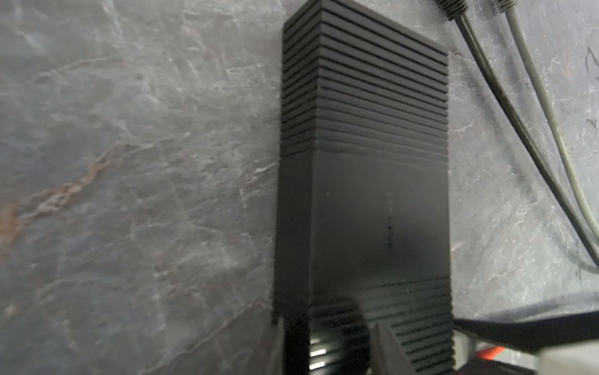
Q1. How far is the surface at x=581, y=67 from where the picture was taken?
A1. 277 millimeters

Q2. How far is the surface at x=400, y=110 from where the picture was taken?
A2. 110 millimeters

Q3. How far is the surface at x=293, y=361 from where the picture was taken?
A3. 93 millimeters

